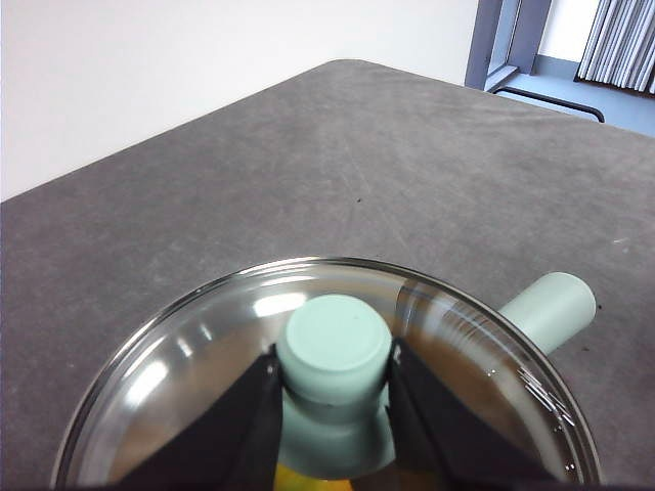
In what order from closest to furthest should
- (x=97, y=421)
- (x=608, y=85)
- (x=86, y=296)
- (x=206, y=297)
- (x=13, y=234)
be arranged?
(x=97, y=421) → (x=206, y=297) → (x=86, y=296) → (x=13, y=234) → (x=608, y=85)

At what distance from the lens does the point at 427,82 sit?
750 mm

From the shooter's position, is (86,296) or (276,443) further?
(86,296)

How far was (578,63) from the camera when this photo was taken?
2.885 metres

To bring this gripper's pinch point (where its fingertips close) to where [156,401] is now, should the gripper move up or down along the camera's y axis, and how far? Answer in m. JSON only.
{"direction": "down", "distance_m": 0.024}

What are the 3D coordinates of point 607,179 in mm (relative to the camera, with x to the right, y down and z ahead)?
(310, -76, 533)

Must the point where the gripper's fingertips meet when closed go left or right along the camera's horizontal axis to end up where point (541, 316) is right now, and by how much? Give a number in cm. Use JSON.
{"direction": "right", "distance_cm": 9.7}

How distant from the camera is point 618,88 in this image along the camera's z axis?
2817mm

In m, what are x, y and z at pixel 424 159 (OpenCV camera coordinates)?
(0.108, -0.106, 0.564)

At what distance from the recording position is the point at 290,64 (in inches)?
28.82

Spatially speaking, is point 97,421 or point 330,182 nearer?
point 97,421

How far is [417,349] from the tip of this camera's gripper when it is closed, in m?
0.069

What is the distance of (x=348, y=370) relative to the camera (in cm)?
10.7

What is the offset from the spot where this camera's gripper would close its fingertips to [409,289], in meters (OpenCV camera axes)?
(0.030, -0.011, 0.068)

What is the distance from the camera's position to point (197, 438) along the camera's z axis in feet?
0.259

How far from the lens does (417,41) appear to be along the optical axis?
3.317 feet

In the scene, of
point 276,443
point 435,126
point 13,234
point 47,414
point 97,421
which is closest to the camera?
point 276,443

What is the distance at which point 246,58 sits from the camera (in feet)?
2.158

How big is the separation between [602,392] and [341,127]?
1.424 feet

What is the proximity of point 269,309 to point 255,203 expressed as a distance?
0.309m

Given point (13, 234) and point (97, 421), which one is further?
point (13, 234)

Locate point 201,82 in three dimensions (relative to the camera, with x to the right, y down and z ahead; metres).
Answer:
(-0.176, -0.215, 0.614)

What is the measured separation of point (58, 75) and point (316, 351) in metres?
0.498

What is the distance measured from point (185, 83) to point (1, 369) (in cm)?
40.3

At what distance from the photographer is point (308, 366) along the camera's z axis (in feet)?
0.353

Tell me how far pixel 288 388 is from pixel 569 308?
0.546 ft

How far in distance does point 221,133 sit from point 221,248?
230 millimetres
